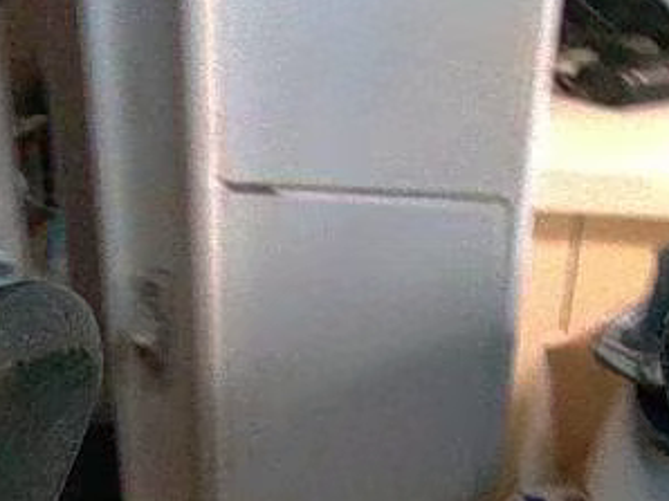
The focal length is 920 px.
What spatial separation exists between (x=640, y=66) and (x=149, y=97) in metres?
0.519

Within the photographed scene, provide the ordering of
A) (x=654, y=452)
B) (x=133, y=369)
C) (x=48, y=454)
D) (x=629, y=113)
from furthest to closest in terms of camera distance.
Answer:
(x=629, y=113) > (x=133, y=369) > (x=654, y=452) > (x=48, y=454)

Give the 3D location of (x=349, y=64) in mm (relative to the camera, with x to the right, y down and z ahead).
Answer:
(6, -72, 354)

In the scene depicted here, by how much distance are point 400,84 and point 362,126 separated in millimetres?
23

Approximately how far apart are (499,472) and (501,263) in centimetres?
10.7

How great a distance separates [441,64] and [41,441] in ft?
0.956

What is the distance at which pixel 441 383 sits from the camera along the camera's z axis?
1.372ft

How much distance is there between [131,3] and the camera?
1.100 feet

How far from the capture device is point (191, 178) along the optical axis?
1.211ft

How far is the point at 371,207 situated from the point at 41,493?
30.3 cm

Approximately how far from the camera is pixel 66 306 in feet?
0.307

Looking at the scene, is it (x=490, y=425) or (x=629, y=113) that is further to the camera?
(x=629, y=113)

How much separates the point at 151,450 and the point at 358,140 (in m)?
0.181

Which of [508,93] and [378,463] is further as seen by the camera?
[378,463]

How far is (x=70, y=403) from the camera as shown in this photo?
9.4 centimetres

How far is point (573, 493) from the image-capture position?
14.70 inches

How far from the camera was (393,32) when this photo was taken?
34.8 centimetres

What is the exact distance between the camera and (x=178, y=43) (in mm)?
344

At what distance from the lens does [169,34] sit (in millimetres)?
342

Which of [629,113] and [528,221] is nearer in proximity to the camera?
[528,221]

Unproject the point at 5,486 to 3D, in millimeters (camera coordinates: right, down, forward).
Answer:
(-28, 20, 75)

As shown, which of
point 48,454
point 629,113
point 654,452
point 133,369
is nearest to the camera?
point 48,454

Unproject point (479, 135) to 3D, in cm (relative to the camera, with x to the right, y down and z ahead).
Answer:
(5.8, -4.5, 36.6)
